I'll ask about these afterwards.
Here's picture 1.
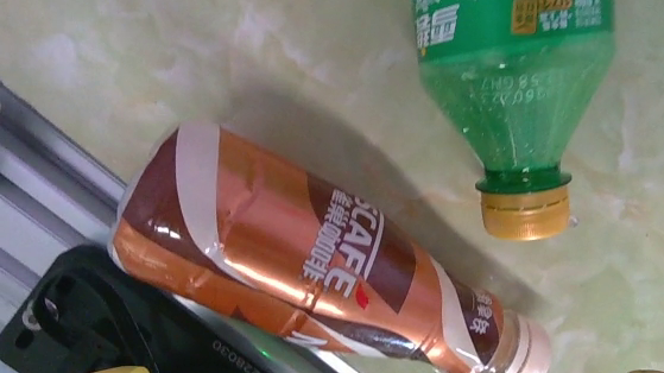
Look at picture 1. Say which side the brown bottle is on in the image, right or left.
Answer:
left
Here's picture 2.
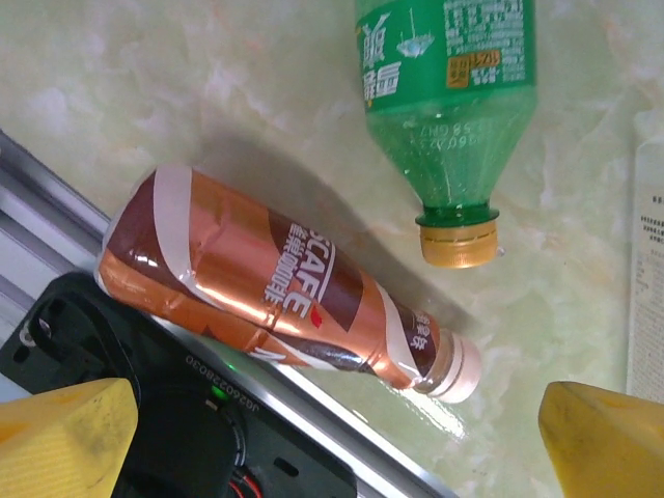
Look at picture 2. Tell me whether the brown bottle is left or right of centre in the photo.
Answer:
left
